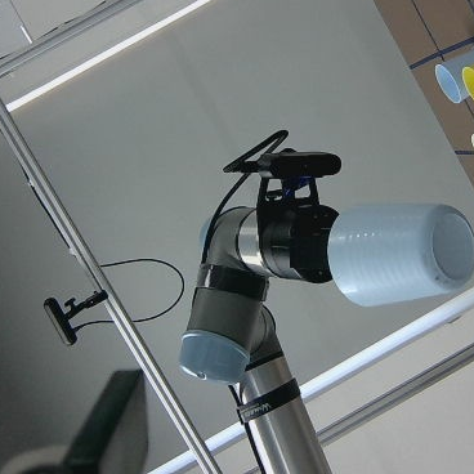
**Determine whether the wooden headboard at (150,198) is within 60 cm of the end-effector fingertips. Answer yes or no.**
I can't see the wooden headboard here.

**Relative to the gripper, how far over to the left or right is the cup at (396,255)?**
7.9 cm to the right.

